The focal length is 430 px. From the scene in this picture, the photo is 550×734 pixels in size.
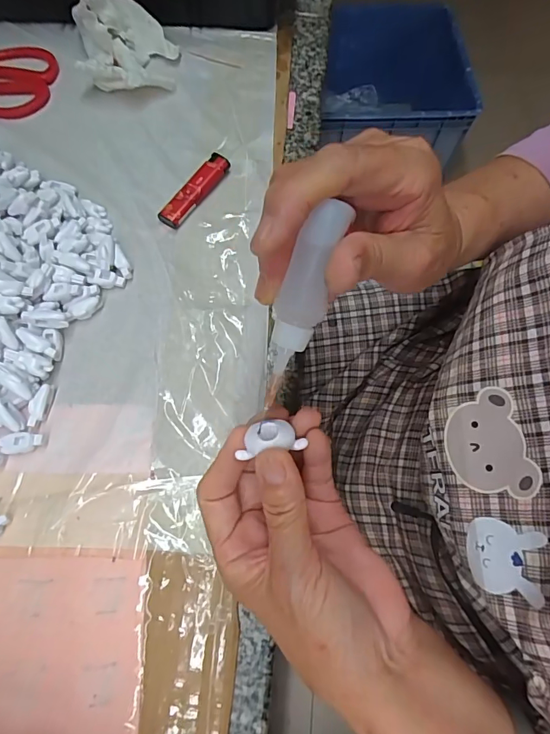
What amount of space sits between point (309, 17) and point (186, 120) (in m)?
0.215

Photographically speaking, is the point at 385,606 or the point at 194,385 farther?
the point at 194,385

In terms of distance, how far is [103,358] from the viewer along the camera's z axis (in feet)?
0.988

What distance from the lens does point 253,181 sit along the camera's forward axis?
0.357 m

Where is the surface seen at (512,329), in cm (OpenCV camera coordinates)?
(11.9, -1.9, 21.4)

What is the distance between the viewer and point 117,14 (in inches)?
15.32

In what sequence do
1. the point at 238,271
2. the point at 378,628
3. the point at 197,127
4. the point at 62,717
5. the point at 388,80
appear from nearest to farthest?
the point at 378,628 < the point at 62,717 < the point at 238,271 < the point at 197,127 < the point at 388,80

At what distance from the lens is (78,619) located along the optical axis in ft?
0.808

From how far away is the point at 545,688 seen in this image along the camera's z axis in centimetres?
17.8

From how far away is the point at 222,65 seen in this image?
406mm

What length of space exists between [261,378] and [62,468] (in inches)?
5.55

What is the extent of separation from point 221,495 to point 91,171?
0.300 meters

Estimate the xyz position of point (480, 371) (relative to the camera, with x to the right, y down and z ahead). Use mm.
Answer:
(106, 2, 219)

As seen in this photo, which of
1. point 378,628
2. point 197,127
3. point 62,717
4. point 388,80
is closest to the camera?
point 378,628

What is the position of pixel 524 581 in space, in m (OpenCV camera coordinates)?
(0.108, 0.093, 0.188)

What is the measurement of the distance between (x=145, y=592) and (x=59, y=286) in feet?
0.690

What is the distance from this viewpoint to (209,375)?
294mm

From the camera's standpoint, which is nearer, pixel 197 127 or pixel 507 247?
pixel 507 247

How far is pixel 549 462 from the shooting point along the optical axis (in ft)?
0.627

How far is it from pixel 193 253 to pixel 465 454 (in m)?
0.237

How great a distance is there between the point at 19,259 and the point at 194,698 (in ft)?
0.971

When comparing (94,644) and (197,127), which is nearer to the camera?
(94,644)

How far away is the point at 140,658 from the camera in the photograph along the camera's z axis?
0.242 m
